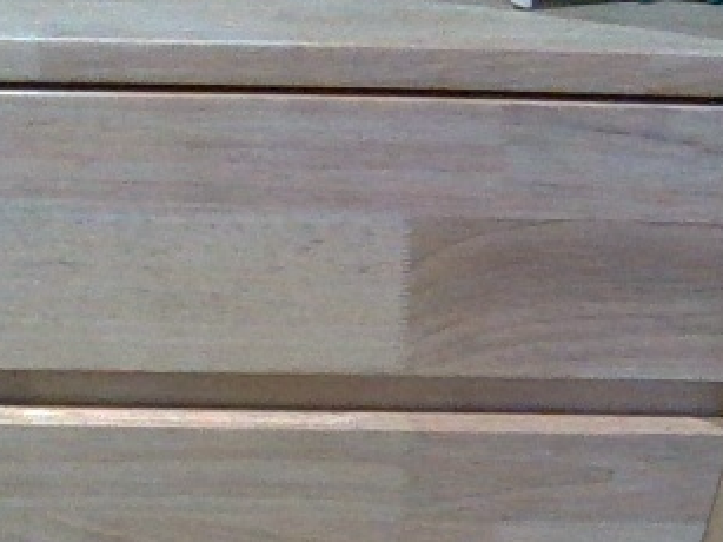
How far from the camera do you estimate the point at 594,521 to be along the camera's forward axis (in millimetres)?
474

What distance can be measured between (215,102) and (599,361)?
0.206 metres

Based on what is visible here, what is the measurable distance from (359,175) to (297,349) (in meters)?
0.088

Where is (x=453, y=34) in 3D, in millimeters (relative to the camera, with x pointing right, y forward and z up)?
(37, 398, 95)

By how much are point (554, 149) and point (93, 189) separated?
0.190 metres

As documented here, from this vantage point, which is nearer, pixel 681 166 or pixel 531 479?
pixel 681 166

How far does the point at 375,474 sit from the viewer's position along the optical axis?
1.508 ft

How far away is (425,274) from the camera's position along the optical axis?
413 mm

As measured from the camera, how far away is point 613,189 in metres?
0.397

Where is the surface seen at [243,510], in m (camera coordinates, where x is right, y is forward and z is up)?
(-0.060, 0.470, -0.122)

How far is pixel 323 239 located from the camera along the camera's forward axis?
1.329 ft

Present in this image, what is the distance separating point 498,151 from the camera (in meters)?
0.390

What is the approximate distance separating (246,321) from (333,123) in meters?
0.098

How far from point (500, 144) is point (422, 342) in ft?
0.316

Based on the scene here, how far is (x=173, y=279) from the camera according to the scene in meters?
0.414

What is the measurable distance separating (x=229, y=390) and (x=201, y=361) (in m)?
0.025

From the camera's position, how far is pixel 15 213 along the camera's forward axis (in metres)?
0.400

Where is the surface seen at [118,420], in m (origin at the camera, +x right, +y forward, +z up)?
(-0.117, 0.449, -0.072)

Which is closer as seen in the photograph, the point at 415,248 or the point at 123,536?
the point at 415,248

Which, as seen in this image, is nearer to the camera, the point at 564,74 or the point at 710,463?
the point at 564,74

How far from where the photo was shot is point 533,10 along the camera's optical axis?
0.449m
